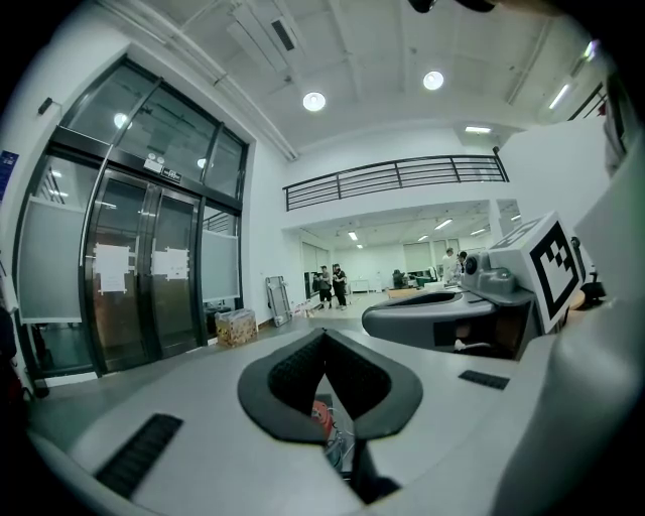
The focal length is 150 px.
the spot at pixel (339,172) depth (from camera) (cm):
381.3
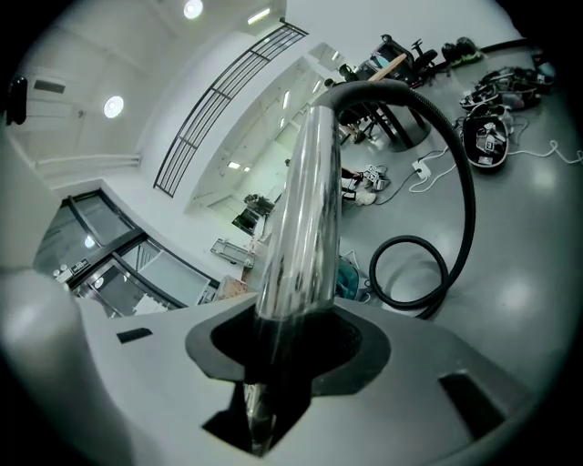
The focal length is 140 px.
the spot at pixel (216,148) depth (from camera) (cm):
290.6
